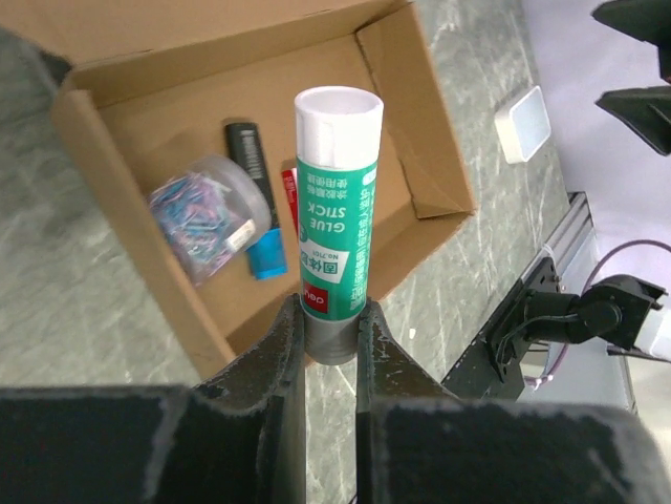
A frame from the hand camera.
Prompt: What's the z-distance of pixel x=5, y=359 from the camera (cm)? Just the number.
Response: 23.0

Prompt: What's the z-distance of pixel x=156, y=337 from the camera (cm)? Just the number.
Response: 27.8

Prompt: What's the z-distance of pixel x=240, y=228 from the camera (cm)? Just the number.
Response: 25.7

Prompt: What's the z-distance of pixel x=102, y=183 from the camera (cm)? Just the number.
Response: 23.3

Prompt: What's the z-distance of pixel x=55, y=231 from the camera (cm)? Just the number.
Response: 24.4

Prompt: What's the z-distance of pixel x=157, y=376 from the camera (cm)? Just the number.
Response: 27.7

